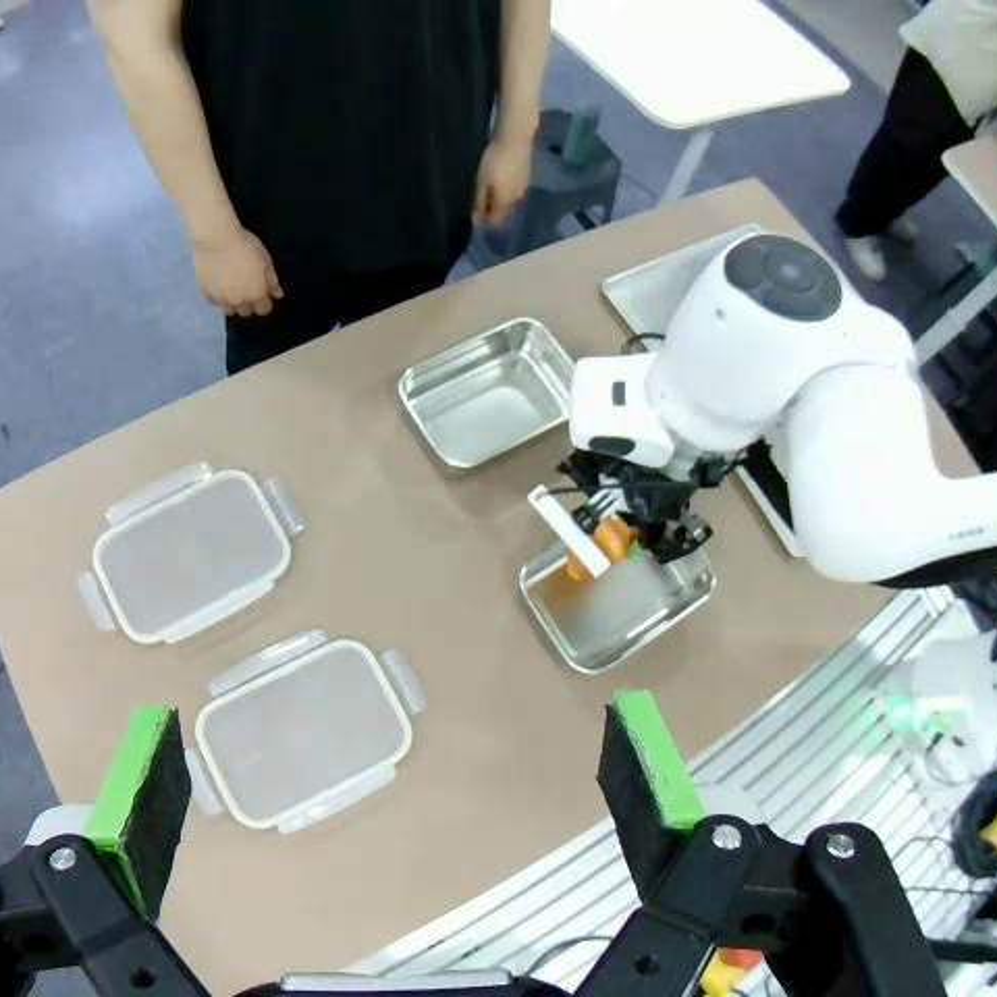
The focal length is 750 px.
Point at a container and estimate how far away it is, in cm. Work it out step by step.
Location: (493, 393)
Edge pixels: (421, 429), (567, 355)
Size in pixels = sqrt((567 - 421)^2 + (429 - 355)^2) = 164 px
Real size: about 18.0 cm
Depth = focal length * real size / size in pixels = 750 * 18.0 / 164 = 82.3 cm
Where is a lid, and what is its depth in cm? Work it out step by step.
Location: (314, 725)
Edge pixels: (213, 778), (393, 688)
Size in pixels = sqrt((393 - 213)^2 + (778 - 688)^2) = 201 px
Real size: about 19.4 cm
Depth = focal length * real size / size in pixels = 750 * 19.4 / 201 = 72.4 cm
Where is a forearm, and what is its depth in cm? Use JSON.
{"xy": [516, 77], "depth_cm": 82.1}
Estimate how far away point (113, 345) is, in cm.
184.8
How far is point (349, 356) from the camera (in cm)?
83.3
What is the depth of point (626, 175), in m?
2.157
